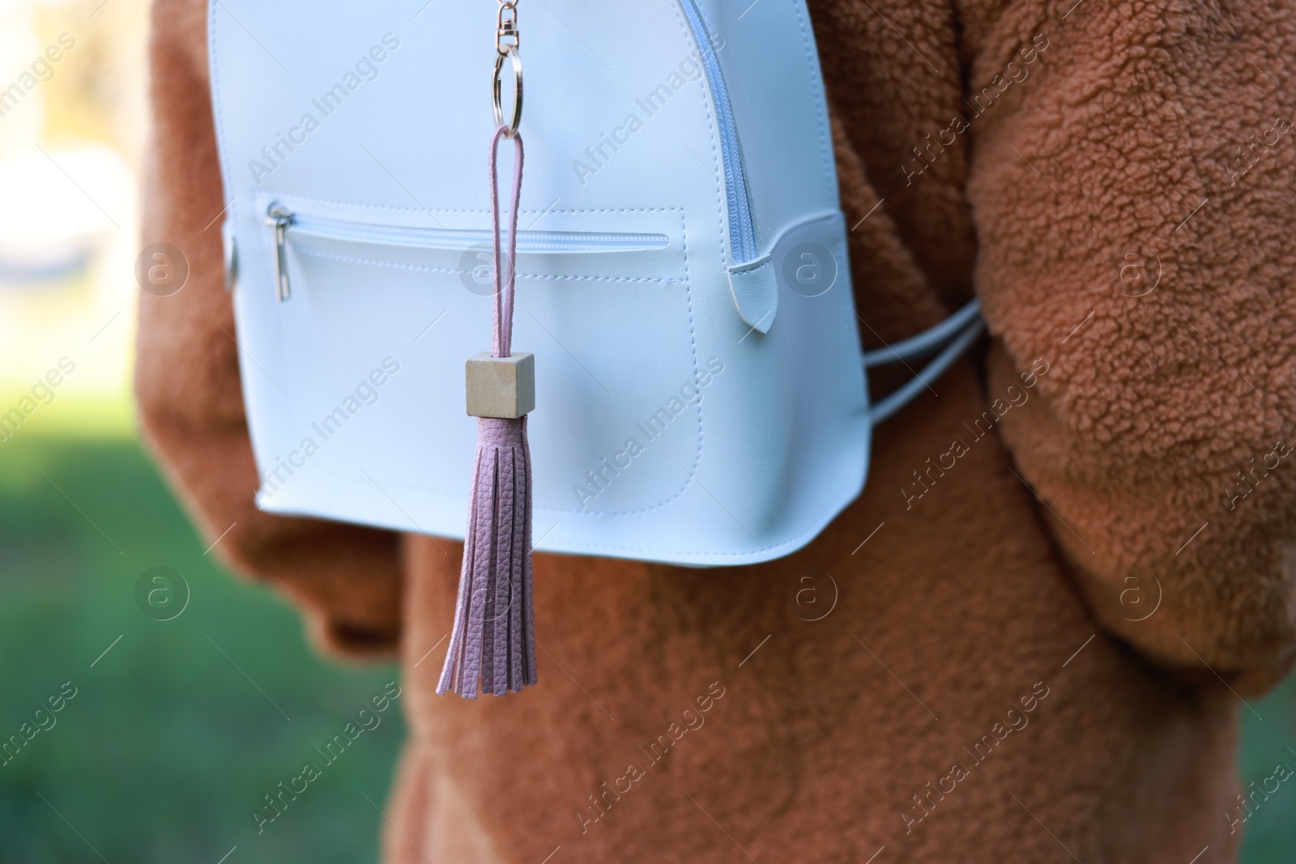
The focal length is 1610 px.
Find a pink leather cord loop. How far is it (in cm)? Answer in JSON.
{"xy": [511, 258], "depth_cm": 57.8}
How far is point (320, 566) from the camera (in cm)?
81.0
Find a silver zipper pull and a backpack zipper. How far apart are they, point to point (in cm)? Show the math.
Silver zipper pull: at (280, 228), depth ~ 65.6 cm
Backpack zipper: at (441, 240), depth ~ 61.4 cm
Offset across the image ~ 7.2 cm
Depth offset = 65.6 - 61.4 = 4.2 cm
Straight-line distance = sqrt(offset across the image**2 + depth offset**2) = sqrt(7.2**2 + 4.2**2) = 8.3 cm
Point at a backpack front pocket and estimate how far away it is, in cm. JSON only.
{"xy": [444, 321], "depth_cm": 62.8}
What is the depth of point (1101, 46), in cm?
57.4
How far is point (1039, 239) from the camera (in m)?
0.597
